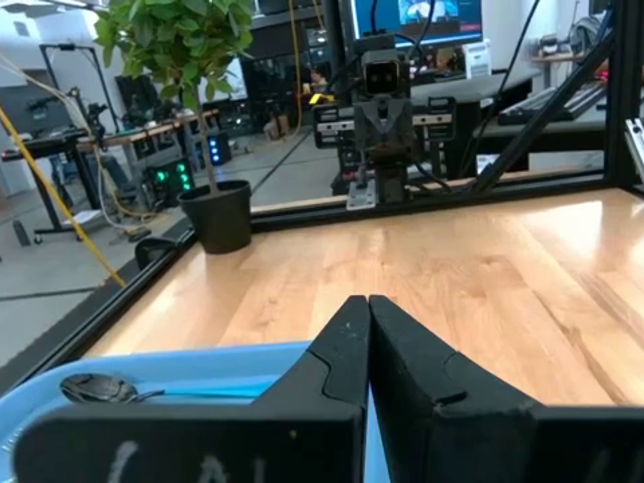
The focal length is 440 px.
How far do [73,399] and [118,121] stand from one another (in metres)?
4.720

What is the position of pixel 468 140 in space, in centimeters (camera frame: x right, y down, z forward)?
(34.4, -23.7, 101.6)

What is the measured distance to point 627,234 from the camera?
0.524 metres

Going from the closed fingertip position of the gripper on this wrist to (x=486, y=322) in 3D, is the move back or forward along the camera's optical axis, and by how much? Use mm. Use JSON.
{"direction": "forward", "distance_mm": 297}

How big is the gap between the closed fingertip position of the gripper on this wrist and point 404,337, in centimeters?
2.8

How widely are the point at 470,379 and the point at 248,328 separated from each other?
431 mm

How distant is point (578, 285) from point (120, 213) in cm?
448.6

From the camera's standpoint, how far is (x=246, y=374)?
39.1 cm

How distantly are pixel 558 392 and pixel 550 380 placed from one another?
0.014 meters

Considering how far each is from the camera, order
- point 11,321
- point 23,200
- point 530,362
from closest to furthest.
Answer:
point 530,362 < point 11,321 < point 23,200

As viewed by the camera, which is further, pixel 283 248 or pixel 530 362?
pixel 283 248

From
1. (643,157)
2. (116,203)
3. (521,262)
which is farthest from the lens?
(116,203)

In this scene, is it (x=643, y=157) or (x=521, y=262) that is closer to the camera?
(x=521, y=262)

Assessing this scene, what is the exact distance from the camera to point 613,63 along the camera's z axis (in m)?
0.626

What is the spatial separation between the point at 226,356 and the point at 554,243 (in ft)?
1.363

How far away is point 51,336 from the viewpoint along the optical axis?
2.381 m

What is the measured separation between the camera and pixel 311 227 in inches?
30.03

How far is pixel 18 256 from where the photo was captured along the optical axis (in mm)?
4014

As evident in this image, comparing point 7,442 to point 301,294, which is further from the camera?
point 301,294

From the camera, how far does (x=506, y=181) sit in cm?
74.7

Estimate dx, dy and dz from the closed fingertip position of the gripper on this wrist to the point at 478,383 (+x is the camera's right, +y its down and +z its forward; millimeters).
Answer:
(12, 1, -45)

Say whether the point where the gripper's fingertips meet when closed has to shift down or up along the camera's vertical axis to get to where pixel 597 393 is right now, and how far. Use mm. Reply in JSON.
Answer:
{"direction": "down", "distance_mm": 88}

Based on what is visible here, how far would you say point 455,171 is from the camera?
1.069 metres

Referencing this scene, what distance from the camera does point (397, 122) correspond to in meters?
0.527

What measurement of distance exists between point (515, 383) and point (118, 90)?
522.5 centimetres

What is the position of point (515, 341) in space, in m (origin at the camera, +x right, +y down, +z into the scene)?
(0.168, 0.087, 0.373)

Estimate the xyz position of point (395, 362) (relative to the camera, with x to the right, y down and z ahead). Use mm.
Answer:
(13, 22, 79)
